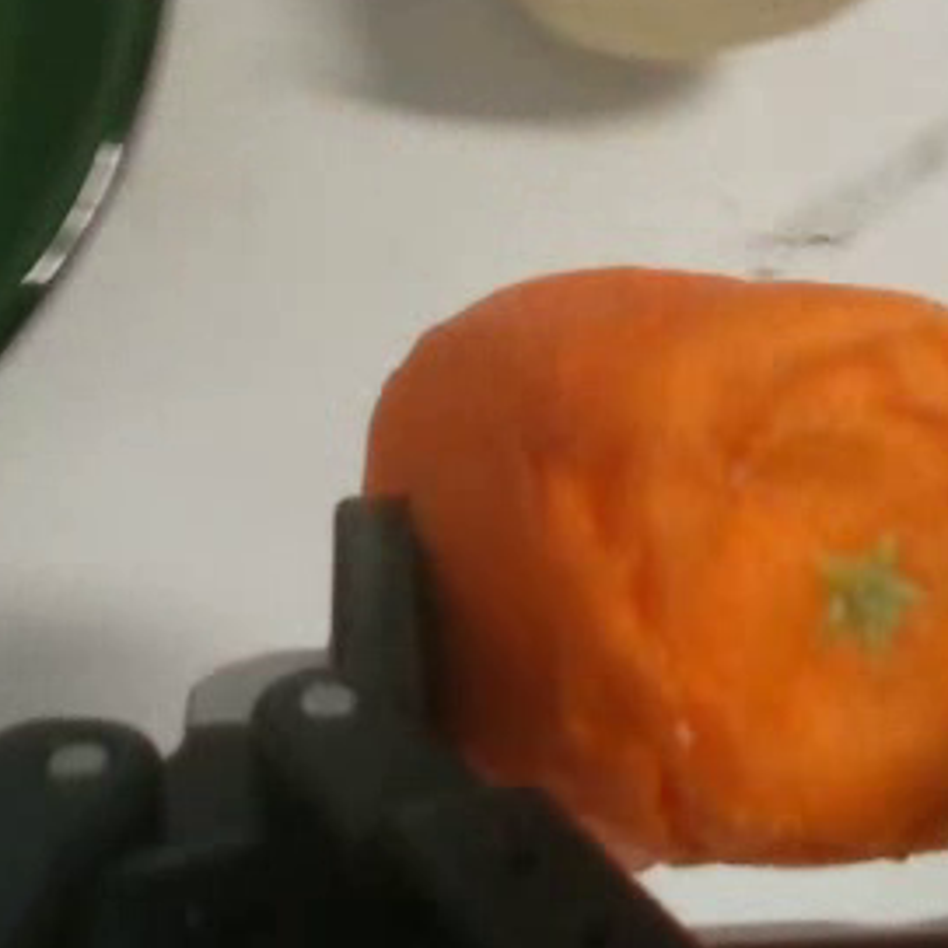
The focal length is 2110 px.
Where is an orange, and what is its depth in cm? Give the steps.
Pixel: (729, 557)
Opposite edges: (722, 278), (722, 862)
Span in pixels = 862 - 278 = 584 px
Real span ≈ 4.6 cm
Distance = focal length * real span / span in pixels = 2110 * 4.6 / 584 = 16.6 cm
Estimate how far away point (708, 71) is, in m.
0.37
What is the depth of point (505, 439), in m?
0.17
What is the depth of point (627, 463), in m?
0.15
